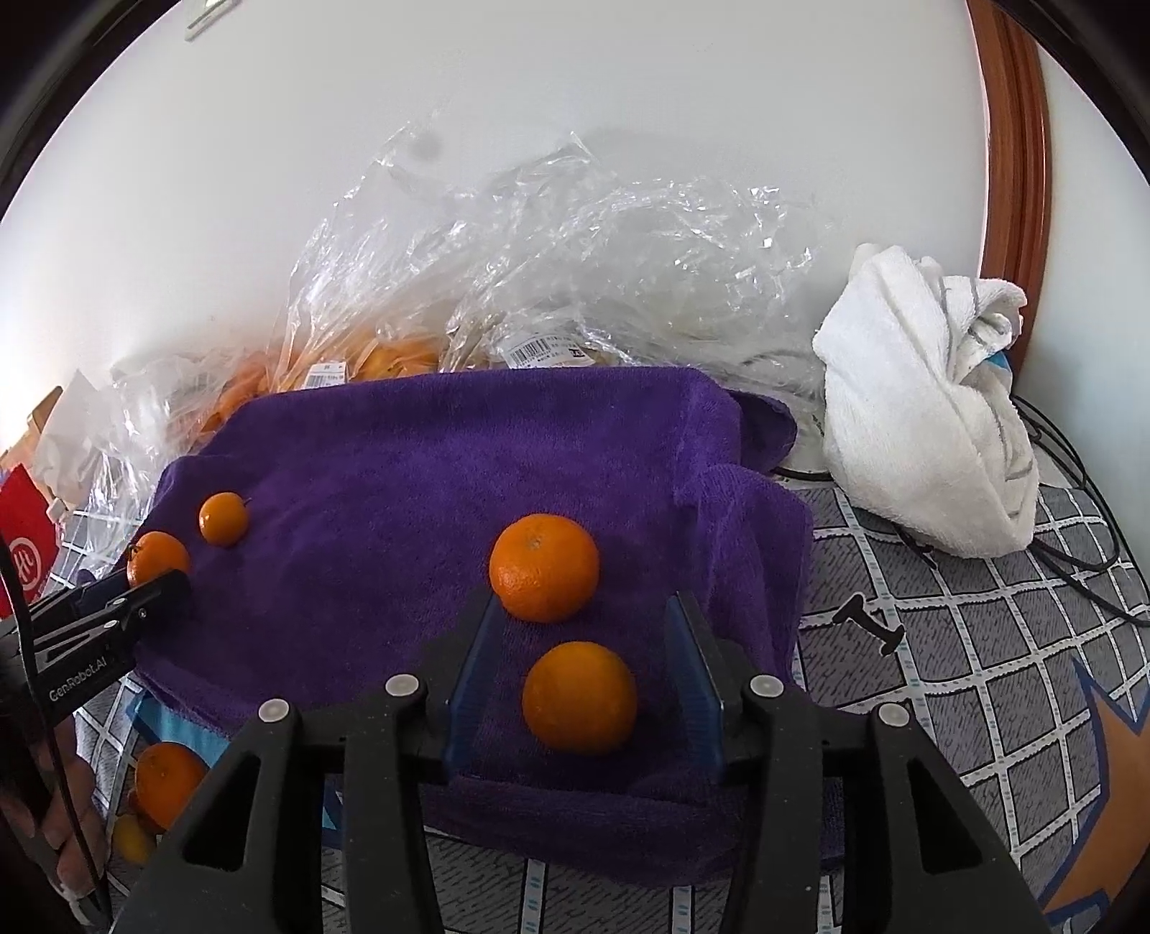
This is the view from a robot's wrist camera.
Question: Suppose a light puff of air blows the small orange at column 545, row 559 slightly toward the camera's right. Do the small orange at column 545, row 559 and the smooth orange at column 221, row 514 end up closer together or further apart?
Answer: further apart

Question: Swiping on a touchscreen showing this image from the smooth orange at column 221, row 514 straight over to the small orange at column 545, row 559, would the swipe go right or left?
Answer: right

